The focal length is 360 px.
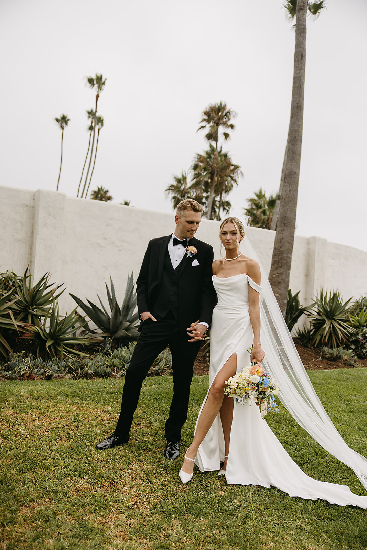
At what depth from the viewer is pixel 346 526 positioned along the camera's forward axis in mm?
2479

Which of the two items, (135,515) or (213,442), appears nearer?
(135,515)

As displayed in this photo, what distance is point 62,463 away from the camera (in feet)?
9.81

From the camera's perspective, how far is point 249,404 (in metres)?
3.05

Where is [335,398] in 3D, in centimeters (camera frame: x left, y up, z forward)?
(-228, -185, 545)

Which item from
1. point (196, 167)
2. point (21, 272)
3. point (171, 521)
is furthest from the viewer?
point (196, 167)

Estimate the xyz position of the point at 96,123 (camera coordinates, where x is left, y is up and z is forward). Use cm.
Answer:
(644, 1121, 2697)

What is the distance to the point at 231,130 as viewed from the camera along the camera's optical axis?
77.0ft

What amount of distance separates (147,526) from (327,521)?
1250 mm

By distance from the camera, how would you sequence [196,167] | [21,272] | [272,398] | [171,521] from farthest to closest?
[196,167] → [21,272] → [272,398] → [171,521]

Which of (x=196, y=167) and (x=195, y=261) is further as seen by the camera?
(x=196, y=167)

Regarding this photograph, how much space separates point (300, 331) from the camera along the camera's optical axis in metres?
9.75

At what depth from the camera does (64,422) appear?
3.86 meters

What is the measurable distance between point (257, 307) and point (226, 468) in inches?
54.0

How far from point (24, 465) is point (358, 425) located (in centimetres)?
377

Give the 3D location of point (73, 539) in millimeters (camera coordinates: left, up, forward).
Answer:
(646, -1558, 2146)

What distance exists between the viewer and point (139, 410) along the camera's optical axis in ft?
14.7

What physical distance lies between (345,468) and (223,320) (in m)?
1.76

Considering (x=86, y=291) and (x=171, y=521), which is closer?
(x=171, y=521)

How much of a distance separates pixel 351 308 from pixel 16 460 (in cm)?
985

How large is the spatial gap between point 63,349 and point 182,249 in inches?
138

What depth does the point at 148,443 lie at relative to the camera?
3.55 metres

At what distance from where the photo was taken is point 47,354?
6.12m
